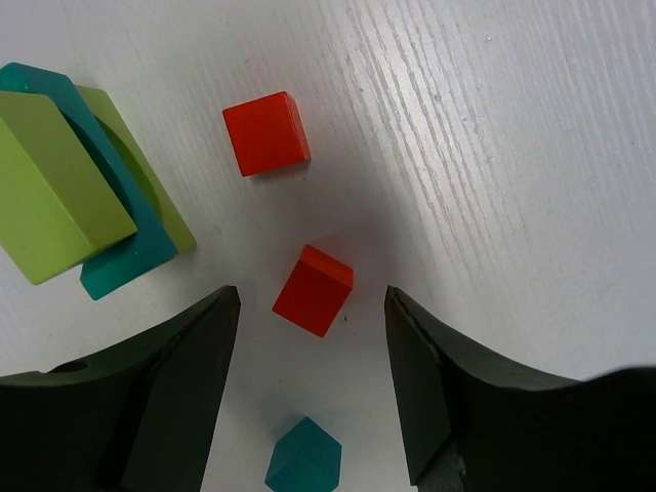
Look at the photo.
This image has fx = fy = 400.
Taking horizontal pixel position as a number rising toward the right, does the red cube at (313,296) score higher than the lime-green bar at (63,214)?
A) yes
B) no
A

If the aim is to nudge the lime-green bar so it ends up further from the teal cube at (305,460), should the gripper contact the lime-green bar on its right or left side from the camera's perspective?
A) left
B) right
B

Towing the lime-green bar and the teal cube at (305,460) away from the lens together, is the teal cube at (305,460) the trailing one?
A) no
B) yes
A

